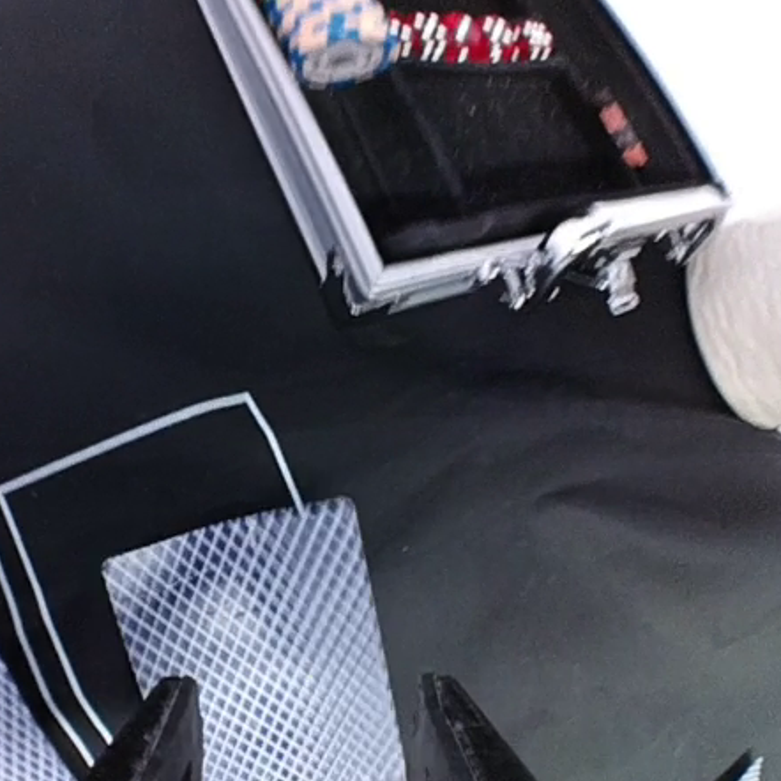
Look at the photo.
> I want to know the distance between the gripper fingertips and the case.
1: 576 millimeters
2: 301 millimeters
3: 158 millimeters
3
